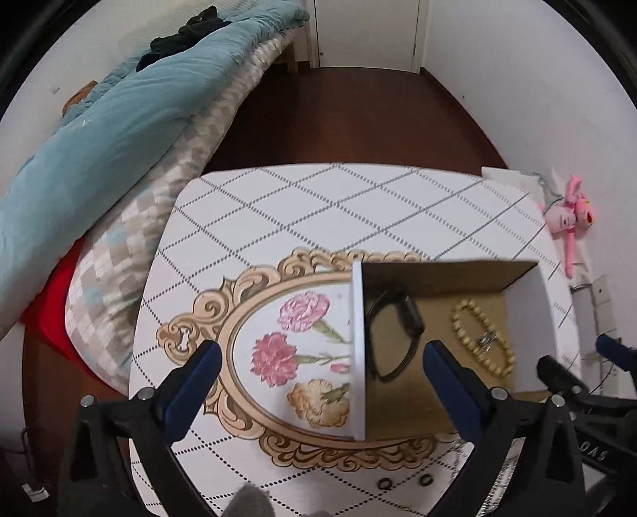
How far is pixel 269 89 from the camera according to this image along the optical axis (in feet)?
4.312

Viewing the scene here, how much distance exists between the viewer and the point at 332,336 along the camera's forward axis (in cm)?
21.1

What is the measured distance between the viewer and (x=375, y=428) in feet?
0.483

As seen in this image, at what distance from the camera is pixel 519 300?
0.593 ft

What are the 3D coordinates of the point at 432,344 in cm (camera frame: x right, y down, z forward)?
(5.2, 3.4, 10.1)

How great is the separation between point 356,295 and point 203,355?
97 mm

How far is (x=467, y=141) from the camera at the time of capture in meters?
1.014

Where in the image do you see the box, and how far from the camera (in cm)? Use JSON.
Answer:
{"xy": [442, 275], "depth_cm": 17.7}

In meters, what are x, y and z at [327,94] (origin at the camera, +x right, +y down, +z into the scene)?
(0.037, -1.090, 1.230)

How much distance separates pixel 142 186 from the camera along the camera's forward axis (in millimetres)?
293

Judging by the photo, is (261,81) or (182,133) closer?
(182,133)

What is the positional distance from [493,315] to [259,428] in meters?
0.250

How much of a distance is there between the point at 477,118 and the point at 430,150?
0.452 metres

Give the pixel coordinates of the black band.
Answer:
(392, 334)

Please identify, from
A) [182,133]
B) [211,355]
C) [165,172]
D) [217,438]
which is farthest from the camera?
[182,133]

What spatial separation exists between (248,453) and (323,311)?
15.2 cm

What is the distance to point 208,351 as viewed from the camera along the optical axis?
0.096 metres

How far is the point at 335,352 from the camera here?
204 mm

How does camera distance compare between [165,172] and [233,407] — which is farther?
[165,172]
